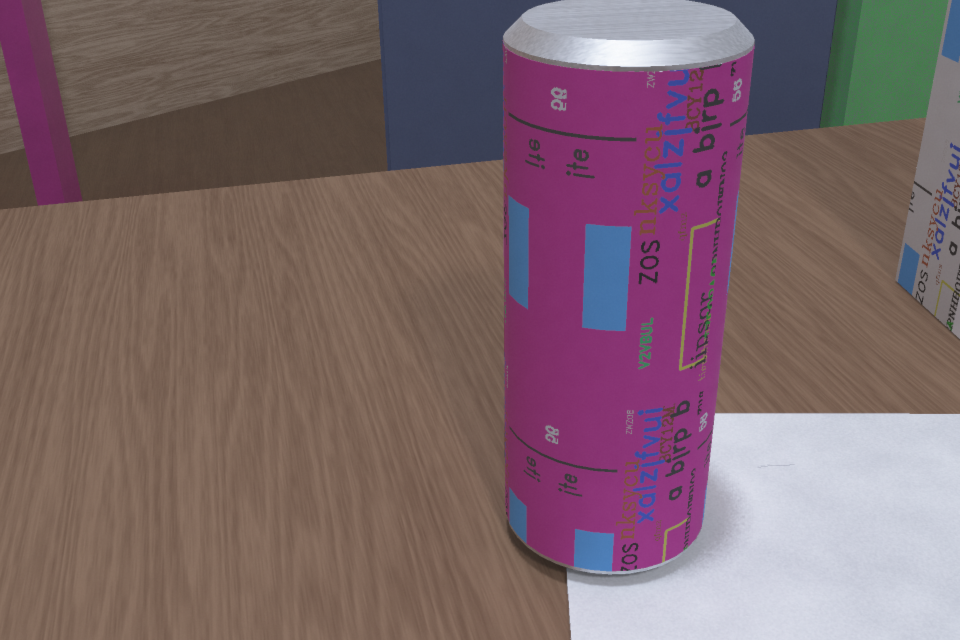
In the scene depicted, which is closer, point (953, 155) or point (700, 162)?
point (700, 162)

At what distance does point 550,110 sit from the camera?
0.682 ft

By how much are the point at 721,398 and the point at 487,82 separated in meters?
1.293

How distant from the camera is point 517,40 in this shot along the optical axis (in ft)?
0.698

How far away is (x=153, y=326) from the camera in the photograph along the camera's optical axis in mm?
389

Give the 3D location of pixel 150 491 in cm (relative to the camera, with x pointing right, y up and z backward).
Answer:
(-9.5, -5.0, -29.8)

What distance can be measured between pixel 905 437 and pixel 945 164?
4.50 inches

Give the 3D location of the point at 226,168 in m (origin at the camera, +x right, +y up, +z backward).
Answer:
(-0.625, 0.373, -2.546)

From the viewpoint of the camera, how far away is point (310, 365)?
1.184 ft

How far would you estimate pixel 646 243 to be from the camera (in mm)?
214

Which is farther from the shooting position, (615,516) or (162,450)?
(162,450)

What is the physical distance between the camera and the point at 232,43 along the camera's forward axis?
10.080ft

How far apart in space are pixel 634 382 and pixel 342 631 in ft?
0.304

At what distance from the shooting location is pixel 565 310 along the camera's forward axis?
226mm

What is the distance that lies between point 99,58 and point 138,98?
0.159 metres

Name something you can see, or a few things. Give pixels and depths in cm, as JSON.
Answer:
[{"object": "can", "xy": [617, 271], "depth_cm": 21.8}]

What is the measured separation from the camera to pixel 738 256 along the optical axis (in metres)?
0.436

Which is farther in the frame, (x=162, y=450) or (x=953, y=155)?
(x=953, y=155)
